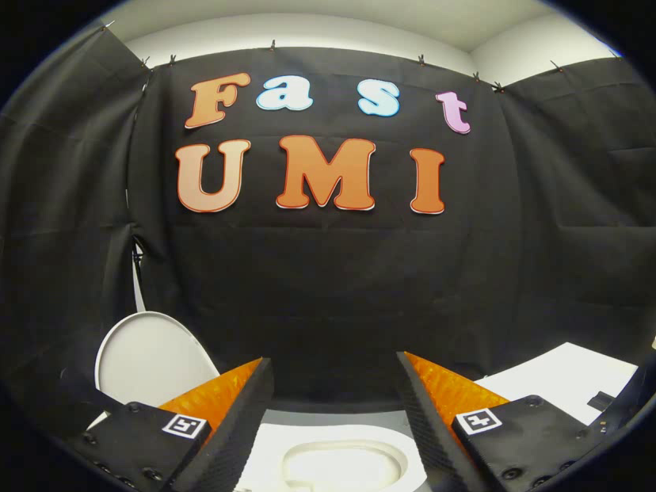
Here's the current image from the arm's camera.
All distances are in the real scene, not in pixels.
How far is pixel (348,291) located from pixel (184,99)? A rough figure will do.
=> 1394 mm
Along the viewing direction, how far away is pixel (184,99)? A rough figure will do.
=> 979 mm
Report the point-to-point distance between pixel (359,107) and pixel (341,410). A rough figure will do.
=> 1872 mm
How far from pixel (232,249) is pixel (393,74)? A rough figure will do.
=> 1352 mm
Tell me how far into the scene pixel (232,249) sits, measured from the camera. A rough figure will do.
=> 1088 mm
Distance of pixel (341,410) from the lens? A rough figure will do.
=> 1229 mm
